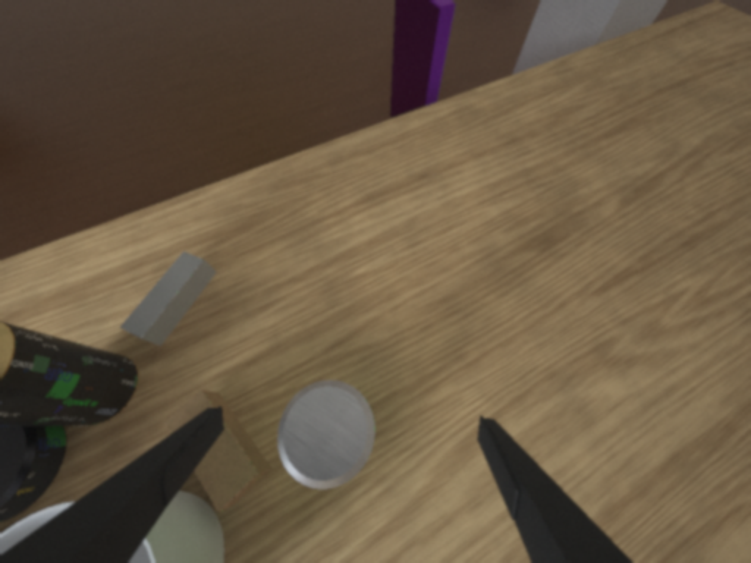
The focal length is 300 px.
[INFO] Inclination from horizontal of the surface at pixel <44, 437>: 90 degrees
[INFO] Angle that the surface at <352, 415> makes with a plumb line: 90 degrees
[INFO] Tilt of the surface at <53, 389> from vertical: 0 degrees
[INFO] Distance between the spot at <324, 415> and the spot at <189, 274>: 0.243 m
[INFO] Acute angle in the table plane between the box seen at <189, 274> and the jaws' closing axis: 68 degrees
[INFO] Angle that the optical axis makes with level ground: 64 degrees
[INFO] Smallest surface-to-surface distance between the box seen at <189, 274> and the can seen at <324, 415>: 0.188 m
